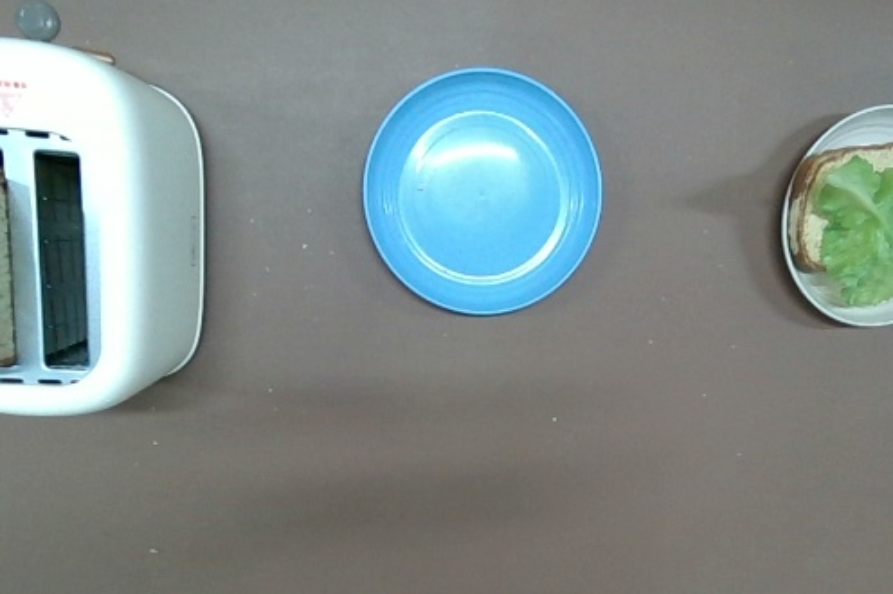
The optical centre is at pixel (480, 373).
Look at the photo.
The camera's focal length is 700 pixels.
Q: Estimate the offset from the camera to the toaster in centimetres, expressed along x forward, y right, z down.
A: [40.6, -22.5, -13.1]
